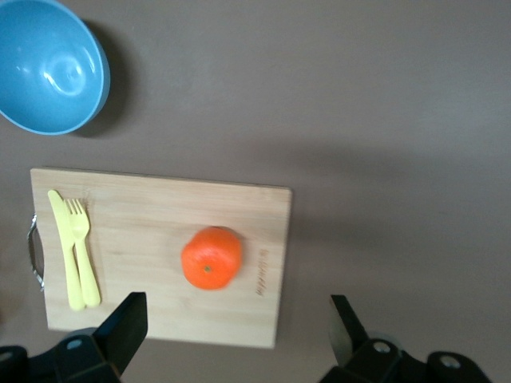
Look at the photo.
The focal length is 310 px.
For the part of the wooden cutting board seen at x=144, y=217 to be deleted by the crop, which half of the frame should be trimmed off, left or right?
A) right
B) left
B
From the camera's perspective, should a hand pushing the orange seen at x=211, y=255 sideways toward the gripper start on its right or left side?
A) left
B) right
A
